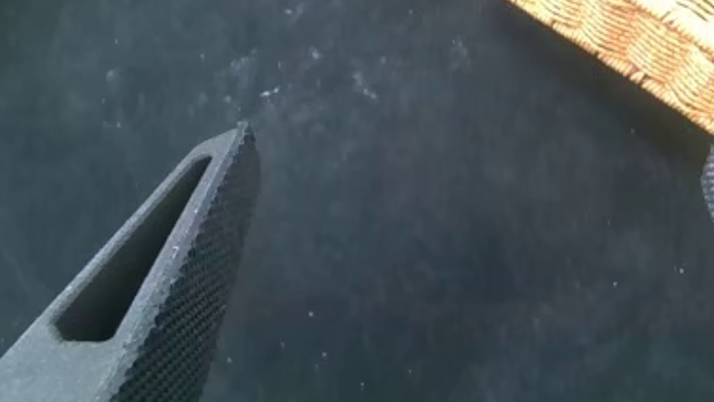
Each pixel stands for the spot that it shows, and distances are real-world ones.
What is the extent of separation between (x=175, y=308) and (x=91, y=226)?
11.97 inches

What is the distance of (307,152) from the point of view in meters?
0.359

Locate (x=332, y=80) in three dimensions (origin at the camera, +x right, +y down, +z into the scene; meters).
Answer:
(-0.014, -0.072, 0.373)

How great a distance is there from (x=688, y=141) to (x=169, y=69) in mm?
312

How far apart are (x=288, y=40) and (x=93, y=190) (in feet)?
0.475

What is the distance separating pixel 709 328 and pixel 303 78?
10.31 inches

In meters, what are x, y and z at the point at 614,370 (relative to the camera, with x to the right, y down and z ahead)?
(0.123, 0.081, 0.283)

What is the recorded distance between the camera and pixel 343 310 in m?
0.322

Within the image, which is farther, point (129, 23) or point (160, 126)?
point (129, 23)

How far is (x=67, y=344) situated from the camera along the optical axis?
0.274 feet

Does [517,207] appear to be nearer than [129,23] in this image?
Yes

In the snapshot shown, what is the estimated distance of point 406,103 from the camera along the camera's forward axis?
35.7 cm

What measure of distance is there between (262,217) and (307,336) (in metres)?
0.072

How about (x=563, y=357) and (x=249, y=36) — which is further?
(x=249, y=36)

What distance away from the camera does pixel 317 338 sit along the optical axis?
32.0cm

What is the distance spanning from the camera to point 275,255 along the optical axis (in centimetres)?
34.1

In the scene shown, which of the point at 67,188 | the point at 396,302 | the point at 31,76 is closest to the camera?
the point at 396,302

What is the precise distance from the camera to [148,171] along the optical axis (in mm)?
377

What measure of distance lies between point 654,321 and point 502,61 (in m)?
0.167

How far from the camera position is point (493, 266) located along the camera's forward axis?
1.028ft

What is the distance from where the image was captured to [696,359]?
0.277 meters

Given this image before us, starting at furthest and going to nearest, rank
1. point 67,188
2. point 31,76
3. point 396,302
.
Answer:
point 31,76
point 67,188
point 396,302

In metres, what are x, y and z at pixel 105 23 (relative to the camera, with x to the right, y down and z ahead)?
(-0.164, -0.117, 0.424)
